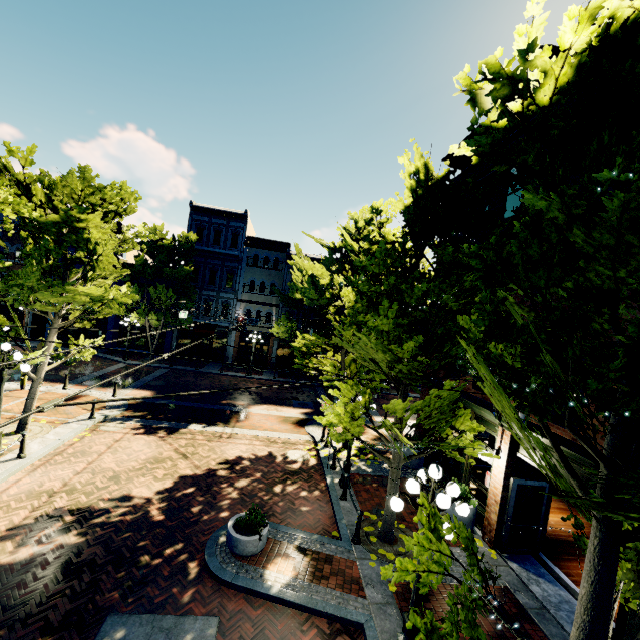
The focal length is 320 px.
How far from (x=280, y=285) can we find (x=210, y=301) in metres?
6.77

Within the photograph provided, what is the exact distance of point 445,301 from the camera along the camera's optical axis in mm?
6598

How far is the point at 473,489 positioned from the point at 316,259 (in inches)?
889

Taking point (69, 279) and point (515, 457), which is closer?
point (515, 457)

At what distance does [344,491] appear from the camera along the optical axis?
10.8 m

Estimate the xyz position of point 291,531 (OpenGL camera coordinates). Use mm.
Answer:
(-793, -5846, -8881)

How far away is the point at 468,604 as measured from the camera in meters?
3.26

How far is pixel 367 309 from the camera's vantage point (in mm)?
7953

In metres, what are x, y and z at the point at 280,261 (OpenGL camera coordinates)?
(-3.66, 5.40, -29.61)

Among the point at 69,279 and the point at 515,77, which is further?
the point at 69,279

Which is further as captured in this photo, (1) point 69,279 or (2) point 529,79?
(1) point 69,279

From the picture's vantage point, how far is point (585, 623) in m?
3.43

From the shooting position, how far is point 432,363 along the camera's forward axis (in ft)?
23.1

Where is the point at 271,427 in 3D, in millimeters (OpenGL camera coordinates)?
(-2502, -5543, -16482)

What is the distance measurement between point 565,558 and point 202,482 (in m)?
11.4

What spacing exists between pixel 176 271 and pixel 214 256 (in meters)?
5.06

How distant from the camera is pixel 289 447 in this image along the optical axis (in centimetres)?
1447

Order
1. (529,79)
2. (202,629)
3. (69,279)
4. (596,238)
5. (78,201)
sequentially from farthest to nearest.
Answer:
(69,279), (78,201), (202,629), (529,79), (596,238)

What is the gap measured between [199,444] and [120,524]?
200 inches

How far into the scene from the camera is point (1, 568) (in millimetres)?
6731

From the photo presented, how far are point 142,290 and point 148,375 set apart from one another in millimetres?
6667

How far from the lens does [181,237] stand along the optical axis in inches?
1033

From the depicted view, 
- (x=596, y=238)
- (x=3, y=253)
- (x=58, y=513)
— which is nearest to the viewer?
(x=596, y=238)
